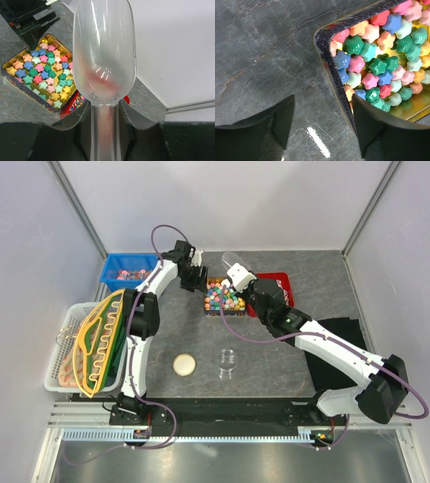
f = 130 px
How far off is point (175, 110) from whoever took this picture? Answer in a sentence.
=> Point (175, 110) sits about 70.8 centimetres away.
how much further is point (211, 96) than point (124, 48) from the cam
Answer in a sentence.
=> That's about 45.9 centimetres.
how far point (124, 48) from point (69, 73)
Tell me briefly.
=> Looks like 32.2 centimetres.
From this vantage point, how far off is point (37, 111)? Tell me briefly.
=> 34.5 centimetres.
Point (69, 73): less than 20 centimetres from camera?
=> No.
